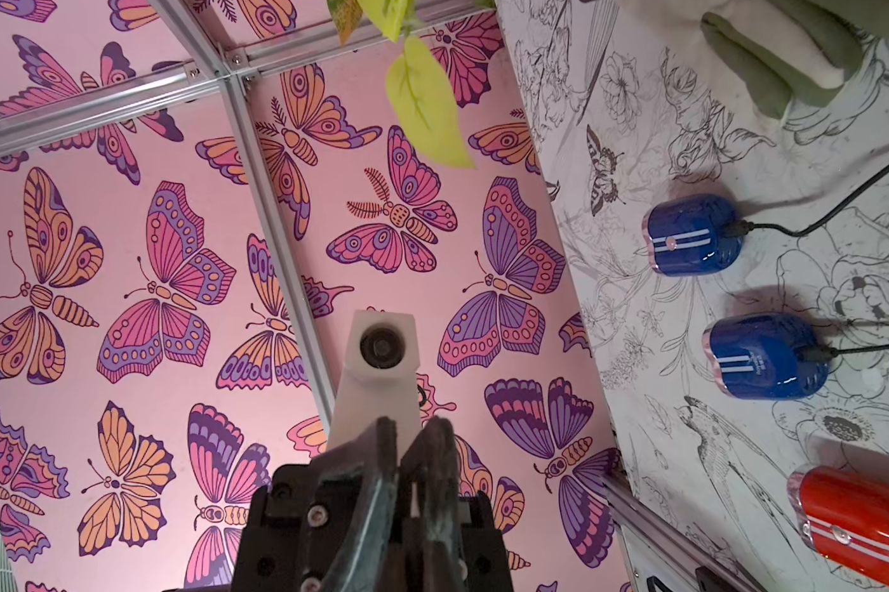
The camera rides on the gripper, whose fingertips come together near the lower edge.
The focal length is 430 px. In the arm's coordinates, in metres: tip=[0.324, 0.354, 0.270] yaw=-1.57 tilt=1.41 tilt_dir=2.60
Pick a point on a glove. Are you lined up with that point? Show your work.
Glove: at (804, 31)
Going straight down, the gripper lands: right of the picture
Gap right in the picture ≈ -0.135 m
Gap up in the picture ≈ -0.101 m
Picture right, in the arm's axes = (cos(yaw), sin(yaw)) = (cos(-1.57), sin(-1.57)) = (0.001, -1.000)
Picture up, in the arm's axes = (-sin(yaw), cos(yaw)) = (1.000, 0.001)
Move = gap right * picture right + gap up * picture up = -0.135 * (0.001, -1.000) + (-0.101) * (1.000, 0.001) = (-0.101, 0.135) m
Target = tip + move = (0.324, 0.354) + (-0.101, 0.135) = (0.223, 0.489) m
Length of the move = sqrt((-0.101)^2 + 0.135^2) = 0.169 m
Lined up (within 0.02 m)? 0.169 >= 0.02, so no
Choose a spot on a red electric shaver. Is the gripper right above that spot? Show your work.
Red electric shaver: at (874, 529)
Going straight down, the gripper lands: right of the picture
Gap right in the picture ≈ 0.111 m (measured in the arm's xy plane; from this camera angle, the point appears left of the landing spot)
Gap up in the picture ≈ -0.147 m
Picture right, in the arm's axes = (cos(yaw), sin(yaw)) = (cos(-1.57), sin(-1.57)) = (0.001, -1.000)
Picture up, in the arm's axes = (-sin(yaw), cos(yaw)) = (1.000, 0.001)
Move = gap right * picture right + gap up * picture up = 0.111 * (0.001, -1.000) + (-0.147) * (1.000, 0.001) = (-0.147, -0.111) m
Target = tip + move = (0.324, 0.354) + (-0.147, -0.111) = (0.177, 0.243) m
Length of the move = sqrt((-0.147)^2 + (-0.111)^2) = 0.184 m
Lined up (within 0.02 m)? 0.184 >= 0.02, so no
